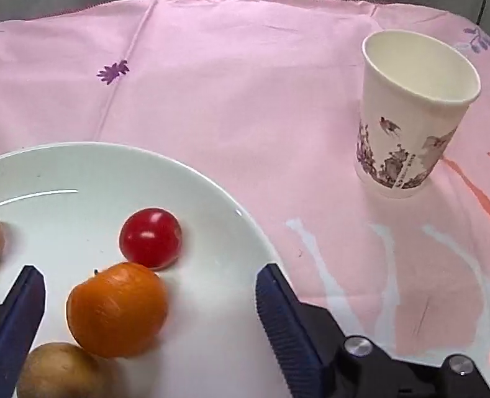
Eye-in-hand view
How far is the red cherry tomato at x=151, y=237 from where the picture was taken?
About 7.1 inches
Looking at this photo, what's the depth of the spot at x=49, y=152?
About 8.4 inches
How distant is the spot at x=217, y=75 from the spot at x=49, y=152?
About 6.0 inches
I'm checking: the white plate at x=58, y=172 further than 20 inches from the camera? Yes or no?
No
Find the depth of the patterned paper cup at x=412, y=122.
About 7.1 inches
Is the spot at x=402, y=323 nearer than 9 inches to the camera or not? Yes or no?
Yes
